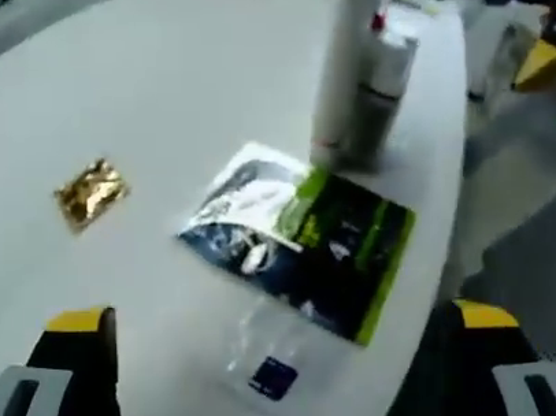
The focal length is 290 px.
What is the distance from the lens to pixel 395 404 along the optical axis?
0.143 meters

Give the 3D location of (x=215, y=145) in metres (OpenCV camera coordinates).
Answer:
(-0.058, -0.057, 0.261)

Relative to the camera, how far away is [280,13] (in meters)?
0.530

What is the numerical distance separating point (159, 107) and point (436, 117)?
33.8 centimetres

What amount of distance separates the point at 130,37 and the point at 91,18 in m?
0.350

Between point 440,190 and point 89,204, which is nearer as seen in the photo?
point 89,204

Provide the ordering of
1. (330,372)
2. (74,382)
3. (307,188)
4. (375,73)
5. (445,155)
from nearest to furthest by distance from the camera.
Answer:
(74,382) < (330,372) < (375,73) < (307,188) < (445,155)

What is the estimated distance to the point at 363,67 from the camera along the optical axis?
172 millimetres

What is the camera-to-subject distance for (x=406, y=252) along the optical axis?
20.5cm

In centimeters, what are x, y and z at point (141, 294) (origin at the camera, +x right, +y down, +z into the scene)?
(-9.0, 6.0, 17.4)

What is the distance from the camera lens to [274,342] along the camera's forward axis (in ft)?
0.538

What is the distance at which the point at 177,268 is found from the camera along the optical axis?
0.188 metres

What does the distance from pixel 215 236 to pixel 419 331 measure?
0.517ft

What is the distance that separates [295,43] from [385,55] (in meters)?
0.310

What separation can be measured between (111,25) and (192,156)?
1.791 feet

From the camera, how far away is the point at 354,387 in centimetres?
14.7

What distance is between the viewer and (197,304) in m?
0.175

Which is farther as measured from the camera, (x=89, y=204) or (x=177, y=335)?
(x=89, y=204)

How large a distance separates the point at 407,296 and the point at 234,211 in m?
0.141

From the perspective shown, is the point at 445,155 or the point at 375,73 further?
the point at 445,155

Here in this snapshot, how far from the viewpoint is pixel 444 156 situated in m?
0.274

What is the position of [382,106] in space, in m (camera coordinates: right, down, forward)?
(0.075, -0.072, 0.190)

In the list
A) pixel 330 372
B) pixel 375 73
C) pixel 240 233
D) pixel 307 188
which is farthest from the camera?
pixel 307 188
